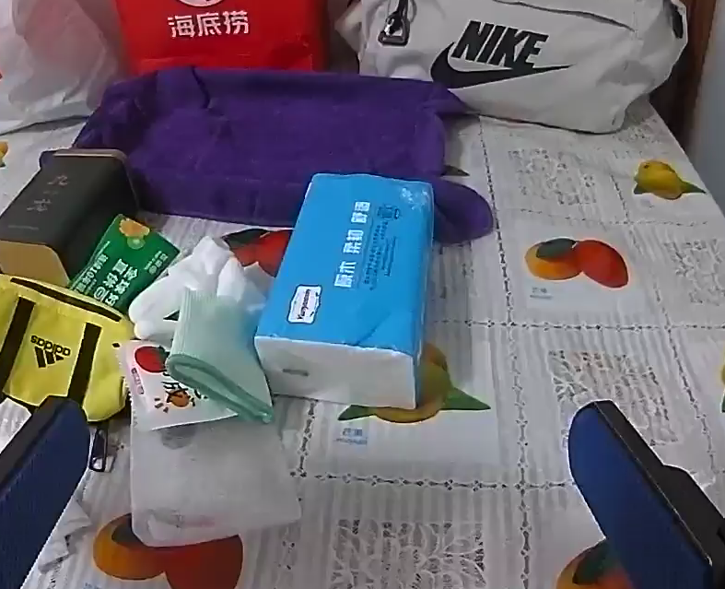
Measured from the camera, the closer of the spot at (x=680, y=280) and the spot at (x=418, y=248) is the spot at (x=418, y=248).
The image puts the spot at (x=339, y=261) at a depth of 33.7cm.
The vector from the spot at (x=396, y=97) to the spot at (x=42, y=41) has a length of 39.3cm.
The spot at (x=680, y=280) and the spot at (x=591, y=460) are 36.4cm apart.
